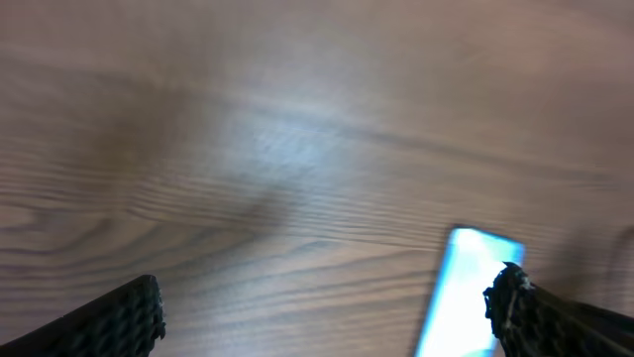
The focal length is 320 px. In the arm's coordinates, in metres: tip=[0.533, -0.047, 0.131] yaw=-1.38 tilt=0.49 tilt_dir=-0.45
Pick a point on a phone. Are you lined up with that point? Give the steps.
Phone: at (457, 335)
Spot straight below the gripper: (256, 213)
Offset right in the image ≈ 0.173 m
Offset up in the image ≈ -0.116 m
Image right, in the arm's axes = (cos(yaw), sin(yaw)) = (cos(-1.38), sin(-1.38)) = (0.190, -0.982)
Image up, in the arm's axes = (-sin(yaw), cos(yaw)) = (0.982, 0.190)
Move = offset right * image right + offset up * image up = 0.173 * (0.190, -0.982) + (-0.116) * (0.982, 0.190) = (-0.081, -0.192) m
New position = tip + move = (0.533, -0.047) + (-0.081, -0.192) = (0.452, -0.239) m
Distance to move = sqrt((-0.081)^2 + (-0.192)^2) = 0.208 m
Lined up (within 0.02 m)? 0.208 >= 0.02, so no
